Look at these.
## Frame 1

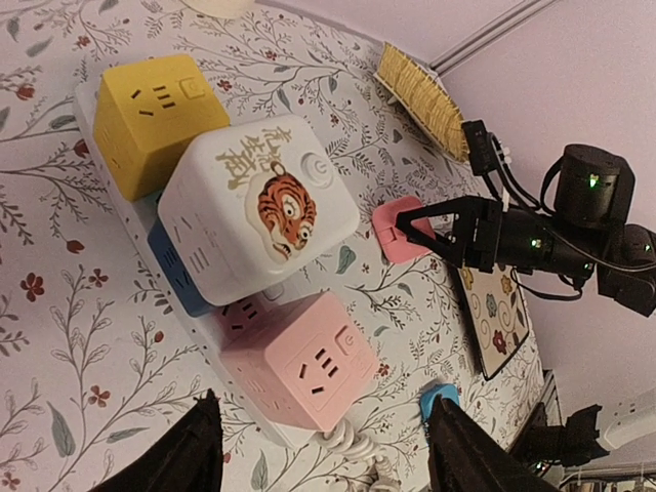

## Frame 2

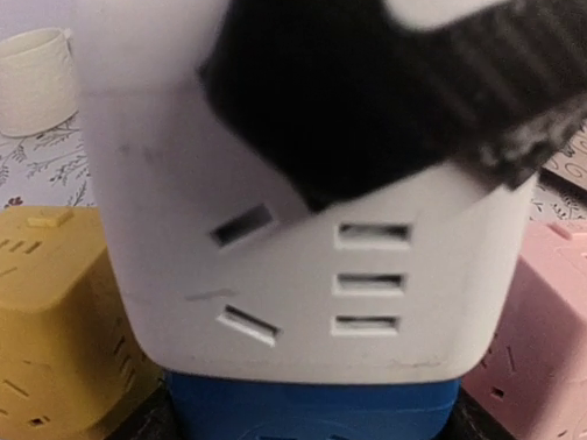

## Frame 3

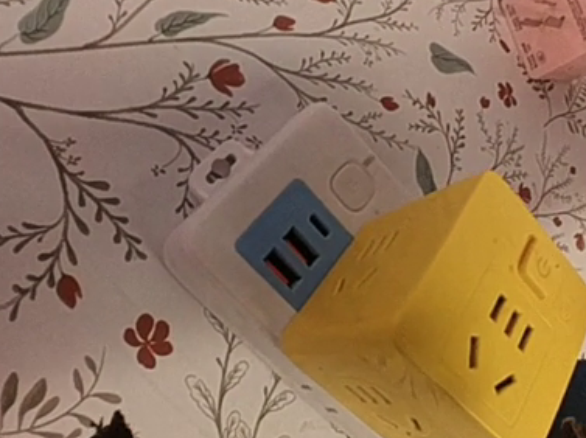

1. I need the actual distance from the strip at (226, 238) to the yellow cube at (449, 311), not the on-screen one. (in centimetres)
7.1
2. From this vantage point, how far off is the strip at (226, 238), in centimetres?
15.8
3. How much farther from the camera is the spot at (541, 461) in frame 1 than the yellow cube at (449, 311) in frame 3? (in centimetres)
31.2
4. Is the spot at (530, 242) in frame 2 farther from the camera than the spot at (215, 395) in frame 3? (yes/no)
No
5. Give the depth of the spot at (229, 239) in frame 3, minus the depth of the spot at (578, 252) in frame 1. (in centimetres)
-10.3
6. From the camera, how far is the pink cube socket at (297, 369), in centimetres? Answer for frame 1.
16.5
